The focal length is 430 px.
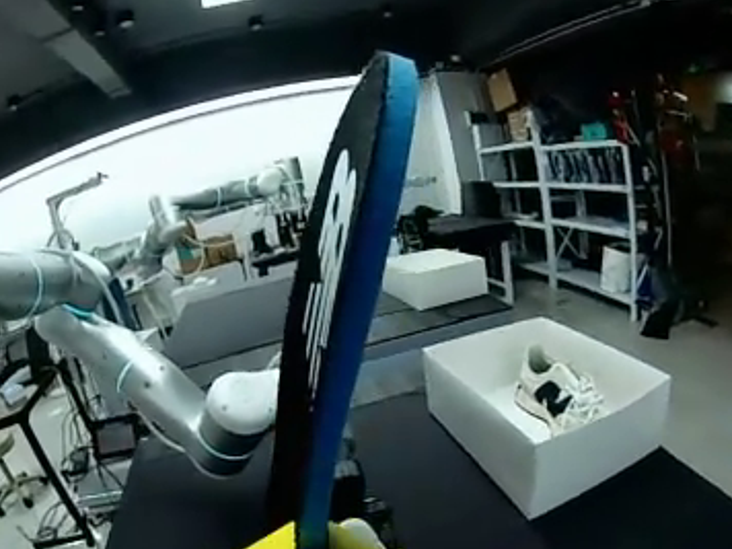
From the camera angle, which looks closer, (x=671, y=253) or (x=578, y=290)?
(x=671, y=253)

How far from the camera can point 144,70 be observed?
399.8 cm

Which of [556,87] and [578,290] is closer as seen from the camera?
[556,87]

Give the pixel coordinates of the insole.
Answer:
(336,332)

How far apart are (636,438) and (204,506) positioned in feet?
2.467

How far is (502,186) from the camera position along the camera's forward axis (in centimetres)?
463.8

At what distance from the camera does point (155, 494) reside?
694mm

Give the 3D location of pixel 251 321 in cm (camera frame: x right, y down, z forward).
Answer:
(-48.9, 19.7, 180.2)

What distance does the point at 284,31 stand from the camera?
4365mm

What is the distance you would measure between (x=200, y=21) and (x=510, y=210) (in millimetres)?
4023

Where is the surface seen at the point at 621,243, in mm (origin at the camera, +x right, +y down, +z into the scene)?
(2298, -390, 3412)

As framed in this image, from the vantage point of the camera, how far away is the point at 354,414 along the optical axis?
0.902 meters

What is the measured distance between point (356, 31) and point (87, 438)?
191.54 inches

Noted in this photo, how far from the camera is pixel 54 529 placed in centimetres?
152.9

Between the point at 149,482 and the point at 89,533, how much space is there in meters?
1.302

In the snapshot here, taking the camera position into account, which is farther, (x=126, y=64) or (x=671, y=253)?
(x=126, y=64)

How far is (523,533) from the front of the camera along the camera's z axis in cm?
49.2

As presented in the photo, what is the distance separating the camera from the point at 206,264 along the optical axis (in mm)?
4241
